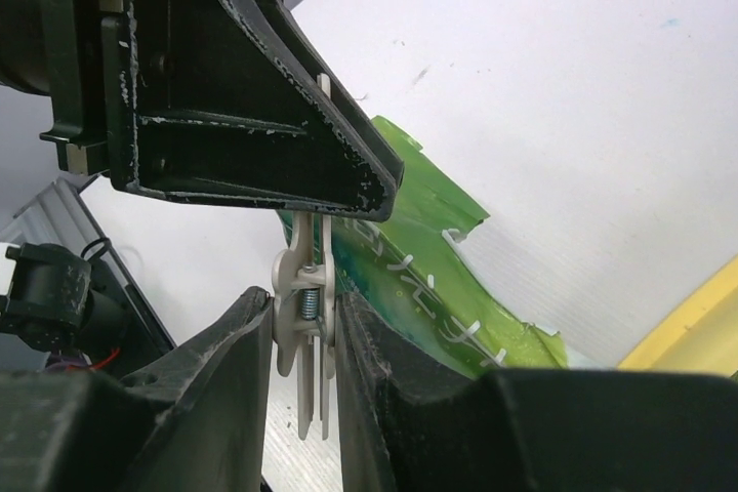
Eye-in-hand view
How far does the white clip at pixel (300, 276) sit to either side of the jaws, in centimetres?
0.1 to the left
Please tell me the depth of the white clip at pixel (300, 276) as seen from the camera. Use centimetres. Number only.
14.1
